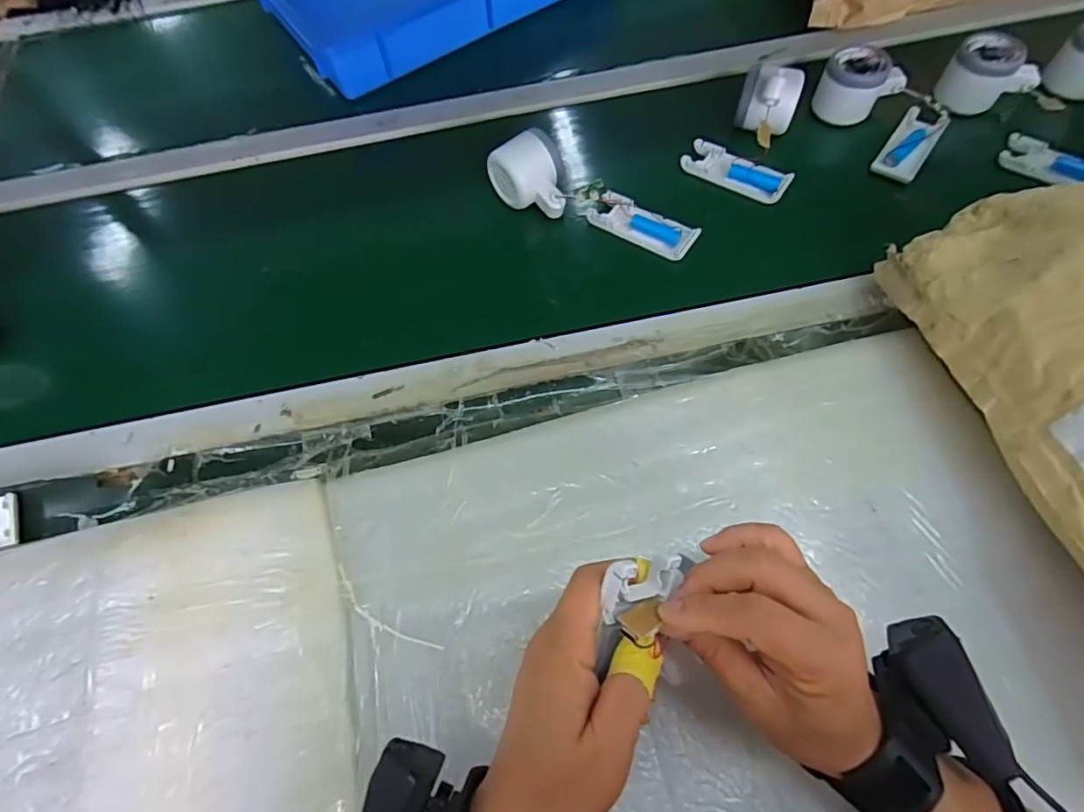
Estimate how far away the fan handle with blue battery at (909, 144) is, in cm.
53.8
